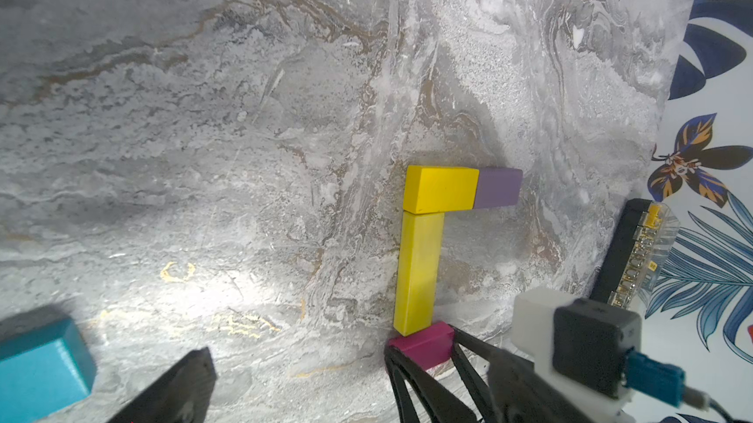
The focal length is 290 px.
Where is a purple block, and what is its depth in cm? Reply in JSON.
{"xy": [497, 188], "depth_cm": 23.7}
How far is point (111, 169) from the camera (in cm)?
12.2
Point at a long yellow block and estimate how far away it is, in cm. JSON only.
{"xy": [422, 233], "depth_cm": 20.5}
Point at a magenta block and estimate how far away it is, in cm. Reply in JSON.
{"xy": [428, 346], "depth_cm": 23.5}
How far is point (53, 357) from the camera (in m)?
0.114
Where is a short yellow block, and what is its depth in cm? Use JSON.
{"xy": [439, 189], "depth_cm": 20.3}
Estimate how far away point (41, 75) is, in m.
0.106
